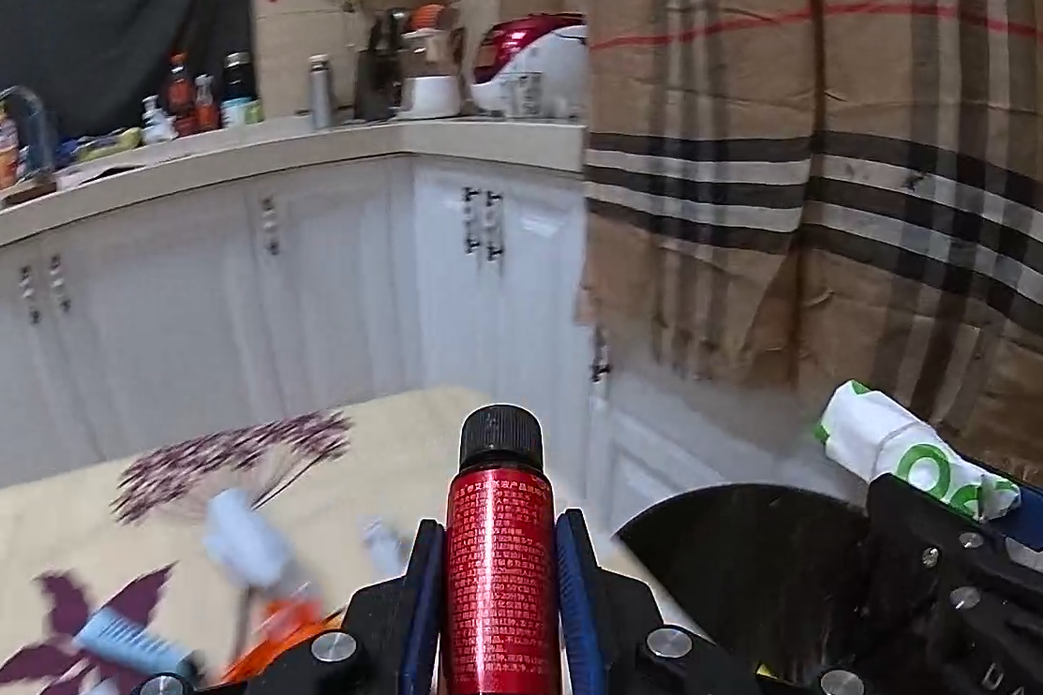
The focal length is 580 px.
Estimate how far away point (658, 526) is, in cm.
41.2
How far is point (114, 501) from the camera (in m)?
0.309
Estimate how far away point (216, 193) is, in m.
0.952
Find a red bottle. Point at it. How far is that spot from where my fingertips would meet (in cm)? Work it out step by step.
Where the fingertips would meet: at (498, 543), depth ≈ 13.1 cm
Red bottle: at (499, 642), depth ≈ 9.5 cm
Ahead = object depth − fingertip depth = 9.5 − 13.1 = -3.6 cm
Right of the fingertips ≈ 0.0 cm
Down from the fingertips ≈ 0.9 cm
Distance = √(ahead² + right² + down²) = √((-3.6)² + 0.0² + 0.9²) = 3.7 cm
